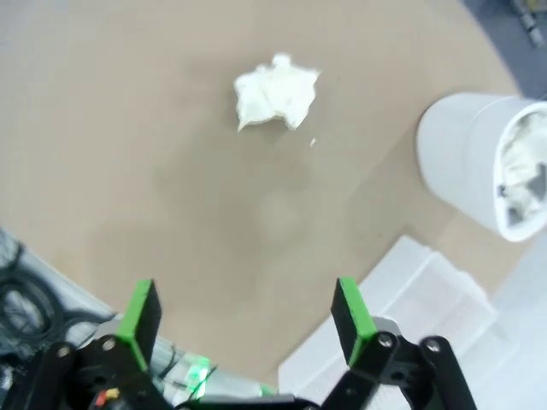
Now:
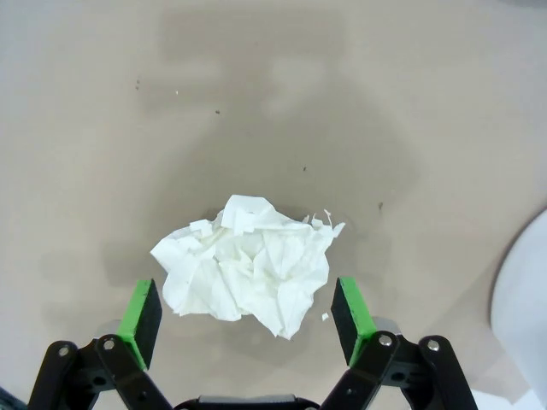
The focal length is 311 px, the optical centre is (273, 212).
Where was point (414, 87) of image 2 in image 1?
[349, 28]
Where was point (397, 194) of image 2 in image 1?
[344, 74]
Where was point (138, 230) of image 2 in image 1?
[221, 81]
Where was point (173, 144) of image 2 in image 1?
[246, 42]
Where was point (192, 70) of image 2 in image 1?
[257, 14]
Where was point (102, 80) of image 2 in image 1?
[215, 13]
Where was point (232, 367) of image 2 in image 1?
[256, 181]
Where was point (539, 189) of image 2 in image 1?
[433, 87]
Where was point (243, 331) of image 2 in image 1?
[266, 148]
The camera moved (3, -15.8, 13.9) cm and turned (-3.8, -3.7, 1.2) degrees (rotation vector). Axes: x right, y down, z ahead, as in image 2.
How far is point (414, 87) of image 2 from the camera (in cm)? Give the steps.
Match in image 1: (349, 28)
Lens distortion: too large to triangulate
Depth ≈ 12.4 cm
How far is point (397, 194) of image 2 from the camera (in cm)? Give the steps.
Match in image 1: (344, 74)
Lens distortion: too large to triangulate
Depth ≈ 14.5 cm
